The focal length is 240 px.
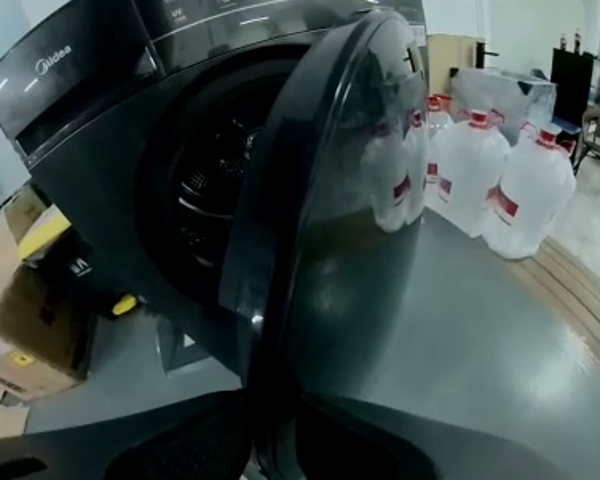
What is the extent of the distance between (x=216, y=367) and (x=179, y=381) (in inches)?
5.68

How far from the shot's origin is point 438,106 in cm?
93.9

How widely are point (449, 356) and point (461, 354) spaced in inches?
1.62

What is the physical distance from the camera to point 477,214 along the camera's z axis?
910mm

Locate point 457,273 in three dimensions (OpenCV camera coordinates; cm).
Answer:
(56.7, 10.7, 79.3)

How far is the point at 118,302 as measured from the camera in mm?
895

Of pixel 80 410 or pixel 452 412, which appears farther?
pixel 80 410

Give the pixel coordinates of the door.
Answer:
(318, 179)

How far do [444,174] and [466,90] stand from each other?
810mm

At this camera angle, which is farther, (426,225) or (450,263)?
(426,225)

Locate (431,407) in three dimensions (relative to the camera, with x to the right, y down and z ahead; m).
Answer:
(0.366, 0.436, 0.521)

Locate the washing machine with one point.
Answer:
(93,35)

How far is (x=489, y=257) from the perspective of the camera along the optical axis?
82.8 centimetres

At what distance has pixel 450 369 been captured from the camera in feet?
1.897

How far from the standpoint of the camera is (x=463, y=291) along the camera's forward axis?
0.740 m

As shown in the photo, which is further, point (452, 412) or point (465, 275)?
point (465, 275)

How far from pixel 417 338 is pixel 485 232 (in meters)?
0.619

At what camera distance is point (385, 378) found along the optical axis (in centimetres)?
60.1

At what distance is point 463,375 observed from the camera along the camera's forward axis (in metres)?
0.557
